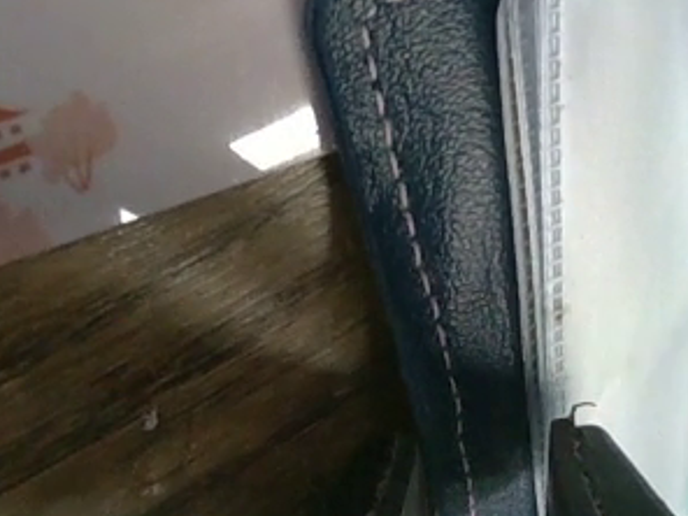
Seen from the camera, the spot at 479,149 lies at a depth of 8 cm.
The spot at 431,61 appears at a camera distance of 7 cm.
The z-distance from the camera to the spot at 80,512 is 8 cm.
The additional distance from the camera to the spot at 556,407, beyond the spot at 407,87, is 2 cm.
